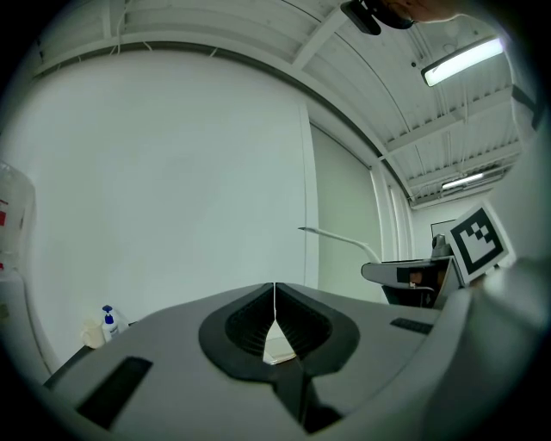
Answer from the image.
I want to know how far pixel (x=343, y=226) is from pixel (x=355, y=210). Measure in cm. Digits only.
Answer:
35.2
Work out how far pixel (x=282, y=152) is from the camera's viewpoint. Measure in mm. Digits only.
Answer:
691
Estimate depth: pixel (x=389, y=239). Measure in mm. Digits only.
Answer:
1478
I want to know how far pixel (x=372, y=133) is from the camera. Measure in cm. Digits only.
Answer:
140.1
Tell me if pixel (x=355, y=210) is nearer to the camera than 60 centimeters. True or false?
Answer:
False.
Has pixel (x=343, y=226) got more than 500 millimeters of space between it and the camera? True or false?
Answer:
True.
